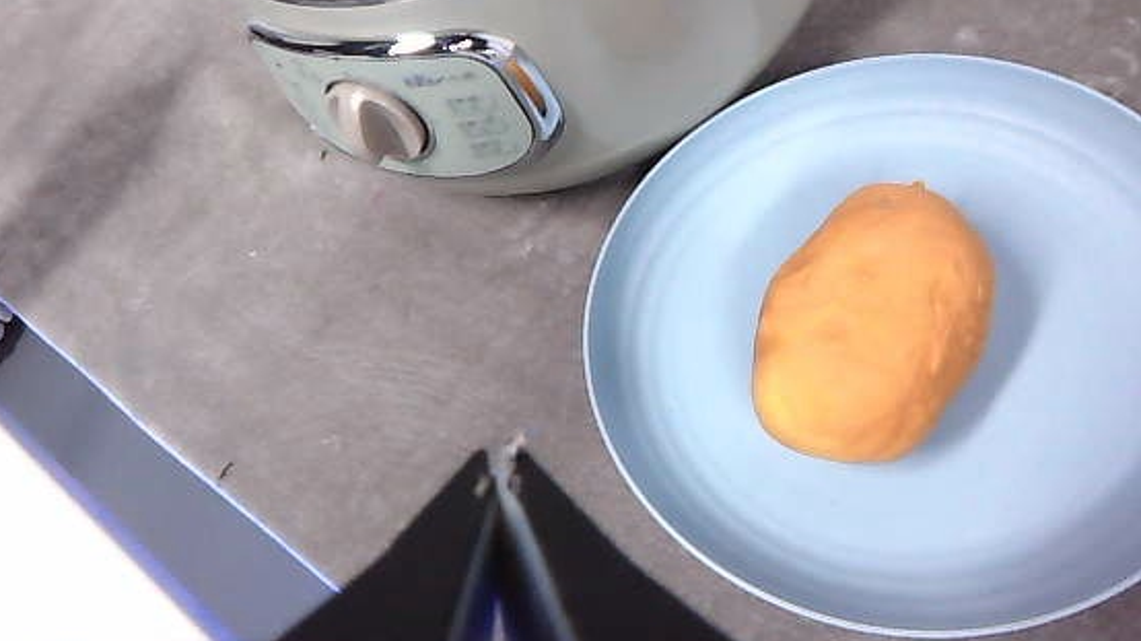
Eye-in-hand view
**So how long's the potato at 874,324 (millimetres)?**
87 millimetres

**distance from camera to the plate at 1039,503 (millimetres)?**
275 millimetres

